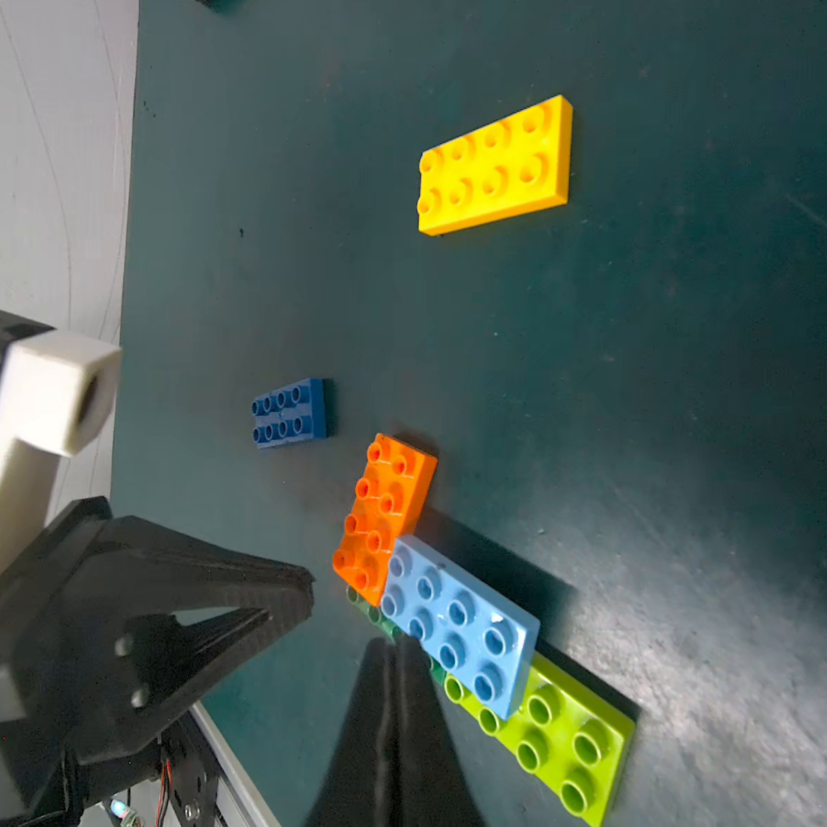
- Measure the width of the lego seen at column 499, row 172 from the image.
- Roughly 0.036 m.
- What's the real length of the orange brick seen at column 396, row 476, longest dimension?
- Roughly 0.067 m.
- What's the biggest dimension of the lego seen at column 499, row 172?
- Roughly 0.063 m.
